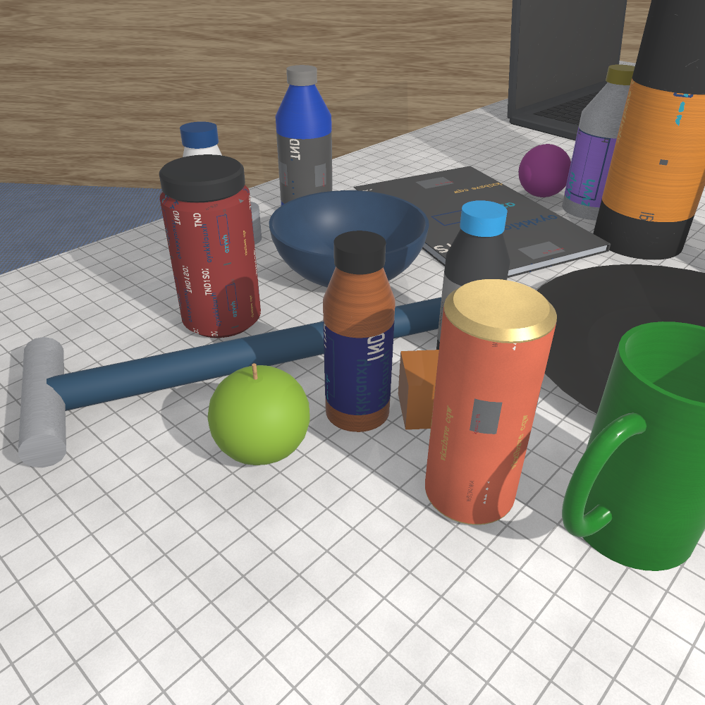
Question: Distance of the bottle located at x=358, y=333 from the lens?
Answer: 0.374 m.

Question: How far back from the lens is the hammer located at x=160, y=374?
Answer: 0.439 m.

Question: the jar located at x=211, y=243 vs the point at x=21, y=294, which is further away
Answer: The point at x=21, y=294.

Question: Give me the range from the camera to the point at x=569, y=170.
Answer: 0.715 m.

